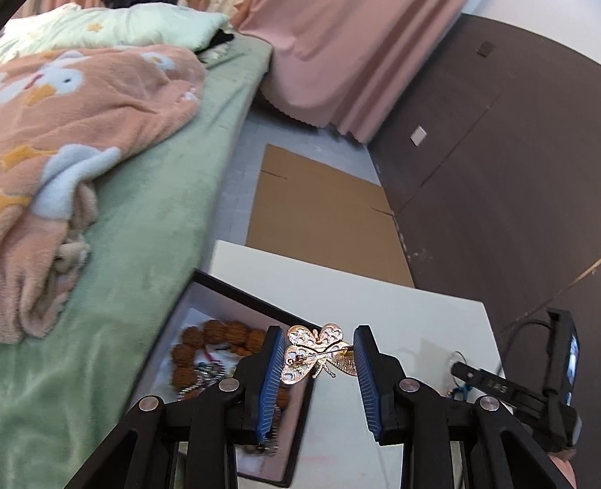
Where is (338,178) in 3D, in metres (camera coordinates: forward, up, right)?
(1.319, 0.328, 0.184)

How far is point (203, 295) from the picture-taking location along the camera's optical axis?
7.57 inches

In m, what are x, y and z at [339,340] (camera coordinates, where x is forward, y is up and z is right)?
(0.129, -0.047, 0.019)

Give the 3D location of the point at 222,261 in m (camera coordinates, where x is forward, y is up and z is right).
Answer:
(0.258, -0.016, -0.077)

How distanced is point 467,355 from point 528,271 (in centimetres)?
50.8

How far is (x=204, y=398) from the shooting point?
0.225ft

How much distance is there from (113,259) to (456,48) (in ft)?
5.434

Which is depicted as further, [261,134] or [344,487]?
[261,134]

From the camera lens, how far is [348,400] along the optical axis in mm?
218

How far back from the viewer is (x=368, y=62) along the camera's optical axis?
118.4 centimetres

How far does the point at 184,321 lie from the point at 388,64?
1.543 m

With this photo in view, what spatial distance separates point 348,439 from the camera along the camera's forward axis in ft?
0.631

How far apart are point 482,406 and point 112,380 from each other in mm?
224

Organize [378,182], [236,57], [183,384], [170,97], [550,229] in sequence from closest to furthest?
[183,384] < [170,97] < [550,229] < [236,57] < [378,182]

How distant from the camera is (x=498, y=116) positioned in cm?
75.5

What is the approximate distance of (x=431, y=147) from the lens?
111.8 cm

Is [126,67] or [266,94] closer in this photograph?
[126,67]

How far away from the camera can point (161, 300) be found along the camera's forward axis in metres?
0.212

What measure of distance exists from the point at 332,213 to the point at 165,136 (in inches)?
33.48

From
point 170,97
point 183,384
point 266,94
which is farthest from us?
point 266,94

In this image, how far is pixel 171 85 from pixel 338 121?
51.65 inches

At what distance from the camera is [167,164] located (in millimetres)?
314

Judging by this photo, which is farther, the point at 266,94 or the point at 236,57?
the point at 266,94
